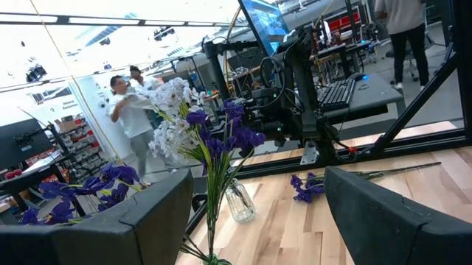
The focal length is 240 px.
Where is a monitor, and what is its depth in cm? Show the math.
Location: (22, 146)
Edge pixels: (17, 122), (26, 159)
Span in pixels = sqrt((26 - 17)^2 + (159 - 122)^2) = 38 px
Physical span: about 40.3 cm
Depth = focal length * physical span / span in pixels = 240 * 40.3 / 38 = 254.5 cm
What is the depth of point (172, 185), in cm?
8.4
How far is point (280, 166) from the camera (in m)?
0.825
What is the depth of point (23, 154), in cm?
255.2
